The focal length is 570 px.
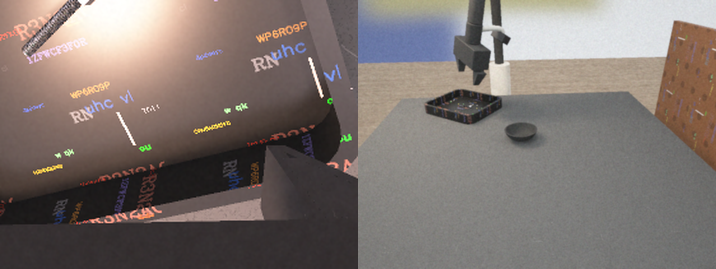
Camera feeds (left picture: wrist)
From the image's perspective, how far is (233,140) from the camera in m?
0.24

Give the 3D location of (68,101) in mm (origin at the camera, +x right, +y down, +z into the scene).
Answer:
(-46, -14, 235)

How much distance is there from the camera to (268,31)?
0.684 feet

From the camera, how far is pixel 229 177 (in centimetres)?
22.7

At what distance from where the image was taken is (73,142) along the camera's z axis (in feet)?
0.81

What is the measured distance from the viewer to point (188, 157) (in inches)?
9.68

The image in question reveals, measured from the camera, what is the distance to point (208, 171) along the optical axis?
0.773 feet

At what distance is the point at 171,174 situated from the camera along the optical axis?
244 millimetres

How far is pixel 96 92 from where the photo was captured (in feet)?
0.76

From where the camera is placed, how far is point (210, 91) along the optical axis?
8.88 inches
